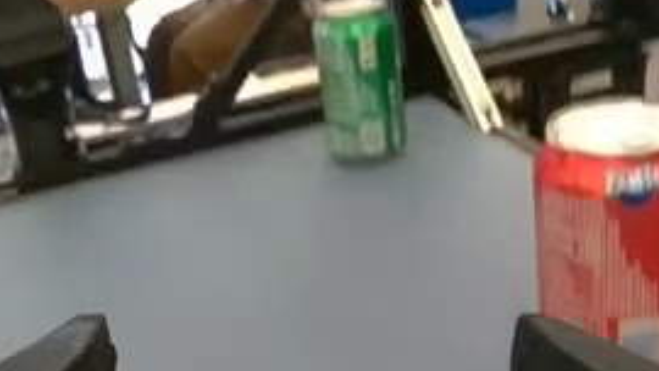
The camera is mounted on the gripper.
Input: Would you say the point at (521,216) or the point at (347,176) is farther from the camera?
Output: the point at (347,176)
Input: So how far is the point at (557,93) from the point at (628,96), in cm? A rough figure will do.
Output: about 8 cm
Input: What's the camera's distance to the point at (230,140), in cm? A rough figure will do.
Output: about 74 cm
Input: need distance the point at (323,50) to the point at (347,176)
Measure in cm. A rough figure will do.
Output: about 10 cm
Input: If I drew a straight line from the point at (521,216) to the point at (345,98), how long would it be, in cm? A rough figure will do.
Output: about 17 cm
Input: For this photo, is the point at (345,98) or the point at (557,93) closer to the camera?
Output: the point at (345,98)
